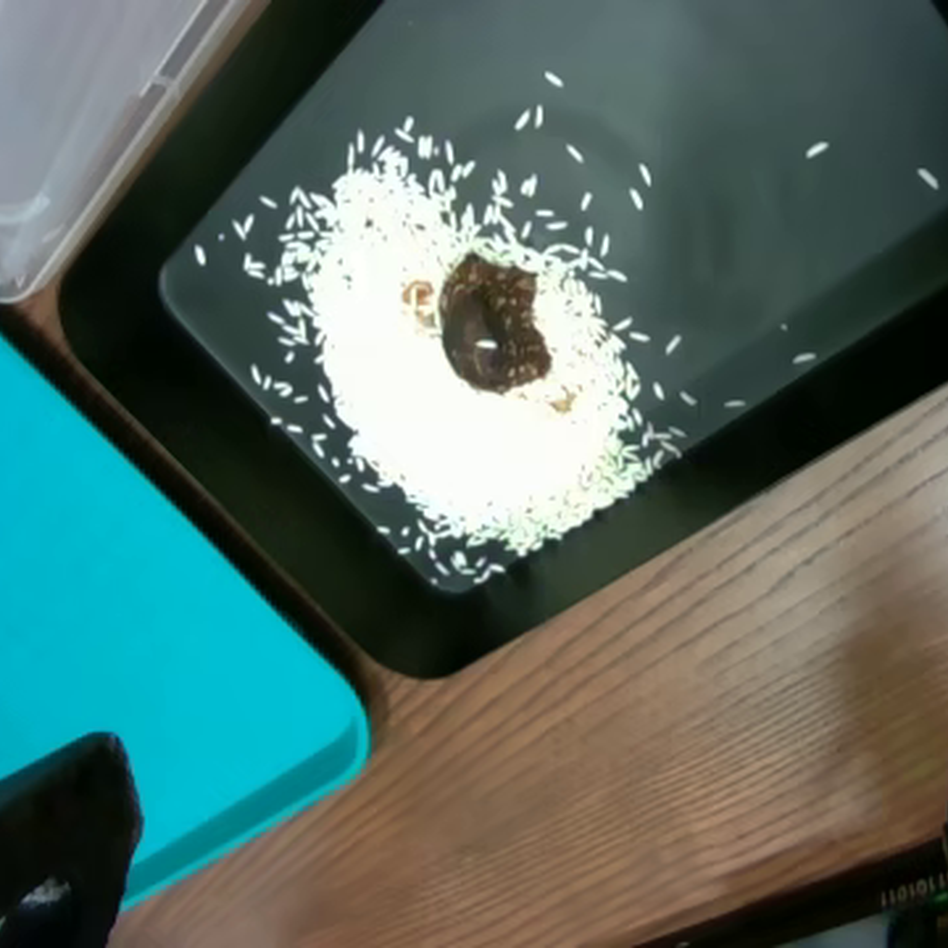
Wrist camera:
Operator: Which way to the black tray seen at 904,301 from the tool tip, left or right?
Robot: right
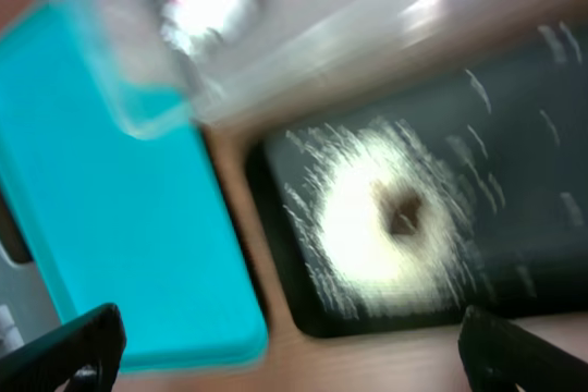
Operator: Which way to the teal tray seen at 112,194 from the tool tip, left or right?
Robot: left
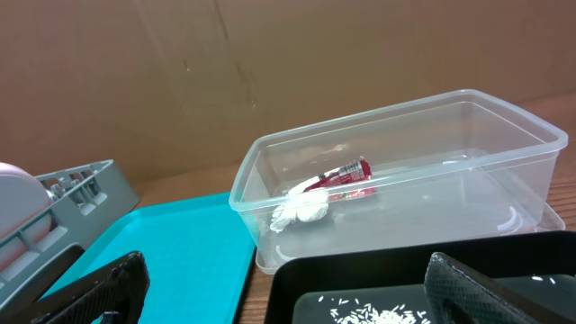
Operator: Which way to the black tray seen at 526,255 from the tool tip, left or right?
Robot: right
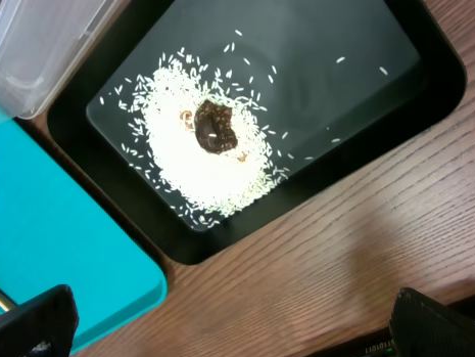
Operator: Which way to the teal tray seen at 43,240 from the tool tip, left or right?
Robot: left
